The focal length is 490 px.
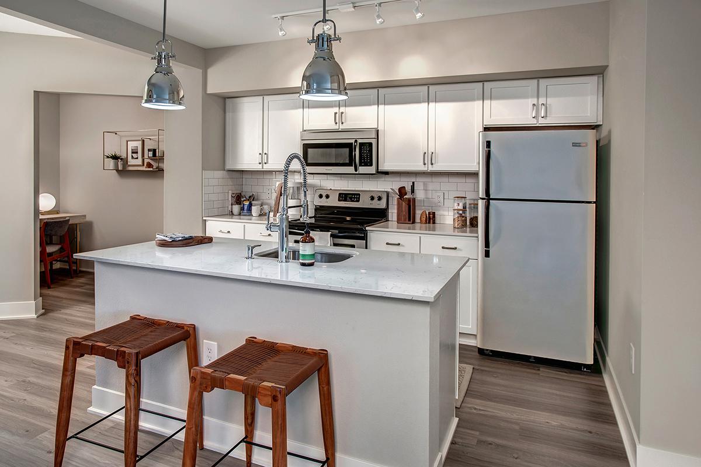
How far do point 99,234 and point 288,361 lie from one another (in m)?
5.55

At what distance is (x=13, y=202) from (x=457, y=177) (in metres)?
4.12

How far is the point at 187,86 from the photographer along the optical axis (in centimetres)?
486

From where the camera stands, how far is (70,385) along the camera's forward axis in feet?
7.04

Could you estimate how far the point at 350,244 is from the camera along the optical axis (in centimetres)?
423

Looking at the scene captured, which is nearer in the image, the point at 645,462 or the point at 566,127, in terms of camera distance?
the point at 645,462

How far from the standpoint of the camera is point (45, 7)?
328 centimetres

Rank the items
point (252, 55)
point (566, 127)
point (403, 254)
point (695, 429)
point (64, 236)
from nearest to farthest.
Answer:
point (695, 429), point (403, 254), point (566, 127), point (252, 55), point (64, 236)

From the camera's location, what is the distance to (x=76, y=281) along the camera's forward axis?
20.1 feet

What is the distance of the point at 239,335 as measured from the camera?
7.75ft

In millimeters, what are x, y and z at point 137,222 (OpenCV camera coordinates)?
(-2753, -147, 6312)

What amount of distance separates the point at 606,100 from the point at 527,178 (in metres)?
0.80

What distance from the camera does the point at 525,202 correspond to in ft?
11.6

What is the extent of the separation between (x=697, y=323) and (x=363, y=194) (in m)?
3.07

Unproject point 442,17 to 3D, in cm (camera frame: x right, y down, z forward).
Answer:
(71, -167, 378)

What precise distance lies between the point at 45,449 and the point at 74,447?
135 millimetres

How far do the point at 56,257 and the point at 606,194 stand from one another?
6.00 metres

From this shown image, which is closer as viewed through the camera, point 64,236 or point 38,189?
point 38,189

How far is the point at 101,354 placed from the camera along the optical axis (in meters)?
2.13

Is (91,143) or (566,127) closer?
(566,127)

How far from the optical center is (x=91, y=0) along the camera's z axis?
3.53 m

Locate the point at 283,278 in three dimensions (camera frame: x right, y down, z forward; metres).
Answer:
(-0.29, 0.20, 2.11)

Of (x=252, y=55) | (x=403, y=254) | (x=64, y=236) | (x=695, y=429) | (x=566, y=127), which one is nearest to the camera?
(x=695, y=429)
